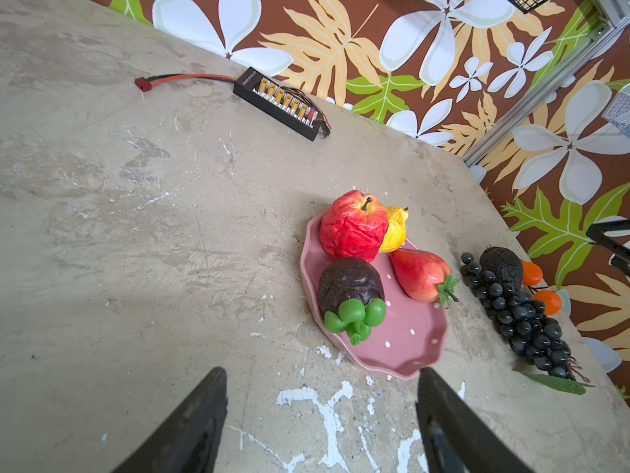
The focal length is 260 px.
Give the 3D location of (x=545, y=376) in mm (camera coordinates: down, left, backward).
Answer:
(174, -307, -343)

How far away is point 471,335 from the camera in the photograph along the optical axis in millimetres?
359

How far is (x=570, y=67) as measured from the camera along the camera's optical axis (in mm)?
615

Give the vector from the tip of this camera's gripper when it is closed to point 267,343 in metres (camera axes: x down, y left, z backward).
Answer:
(0.035, 0.043, -0.131)

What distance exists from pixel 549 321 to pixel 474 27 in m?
0.535

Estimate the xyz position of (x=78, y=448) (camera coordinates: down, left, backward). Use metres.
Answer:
(0.109, 0.130, -0.151)

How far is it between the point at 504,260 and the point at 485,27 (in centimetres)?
45.4

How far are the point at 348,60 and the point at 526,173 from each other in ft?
1.829

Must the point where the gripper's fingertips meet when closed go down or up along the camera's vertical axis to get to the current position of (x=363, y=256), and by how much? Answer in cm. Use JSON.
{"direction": "up", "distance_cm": 3.0}

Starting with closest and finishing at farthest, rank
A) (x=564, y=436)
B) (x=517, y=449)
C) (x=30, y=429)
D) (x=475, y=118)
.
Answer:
1. (x=30, y=429)
2. (x=517, y=449)
3. (x=564, y=436)
4. (x=475, y=118)

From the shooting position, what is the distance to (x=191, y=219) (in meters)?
0.256

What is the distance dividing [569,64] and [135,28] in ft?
2.974

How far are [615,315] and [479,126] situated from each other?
519 millimetres

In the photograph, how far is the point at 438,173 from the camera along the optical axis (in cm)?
62.1

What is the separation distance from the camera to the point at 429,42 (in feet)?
1.748

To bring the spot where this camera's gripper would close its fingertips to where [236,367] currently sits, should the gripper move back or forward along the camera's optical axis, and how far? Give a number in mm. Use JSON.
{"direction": "forward", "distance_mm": 111}

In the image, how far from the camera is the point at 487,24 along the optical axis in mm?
524

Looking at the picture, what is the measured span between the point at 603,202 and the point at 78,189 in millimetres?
891

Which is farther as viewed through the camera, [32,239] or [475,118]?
[475,118]

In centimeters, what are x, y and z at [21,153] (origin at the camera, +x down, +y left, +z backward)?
(-6.2, 23.4, -21.8)

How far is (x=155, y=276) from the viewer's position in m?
0.215

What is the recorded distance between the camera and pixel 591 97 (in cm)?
59.1

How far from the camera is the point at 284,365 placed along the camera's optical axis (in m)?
0.224

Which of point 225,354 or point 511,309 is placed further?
point 511,309

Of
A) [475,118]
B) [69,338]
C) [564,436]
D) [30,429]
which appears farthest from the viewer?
[475,118]

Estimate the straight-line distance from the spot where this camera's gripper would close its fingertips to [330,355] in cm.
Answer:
16.1
